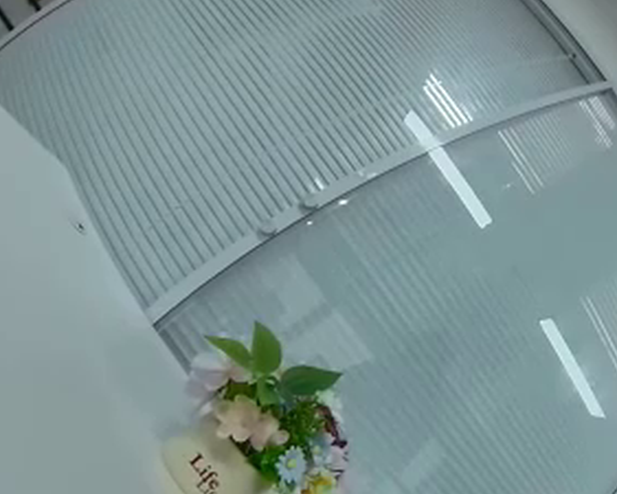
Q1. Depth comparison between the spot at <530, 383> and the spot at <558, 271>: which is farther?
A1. the spot at <558, 271>

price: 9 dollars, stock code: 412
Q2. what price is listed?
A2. 9 dollars

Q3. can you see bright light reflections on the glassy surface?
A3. yes, several bright streaks

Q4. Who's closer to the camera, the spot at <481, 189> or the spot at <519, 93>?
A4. the spot at <481, 189>

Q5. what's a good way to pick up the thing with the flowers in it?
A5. grip the container gently, not the petals

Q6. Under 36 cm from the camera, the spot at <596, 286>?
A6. nope

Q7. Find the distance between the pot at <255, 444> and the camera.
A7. 30.8 cm

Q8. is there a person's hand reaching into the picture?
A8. no, no hand in view

